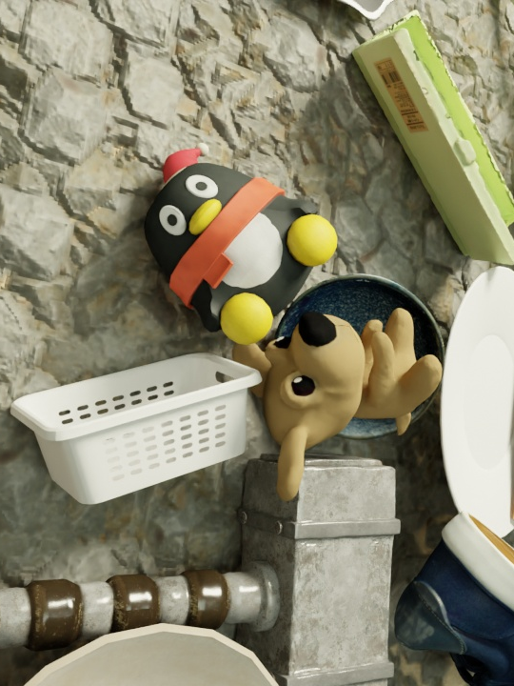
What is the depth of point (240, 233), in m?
0.489
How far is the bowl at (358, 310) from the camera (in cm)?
60.4
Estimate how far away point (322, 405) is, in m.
0.483
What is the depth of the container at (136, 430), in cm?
51.3
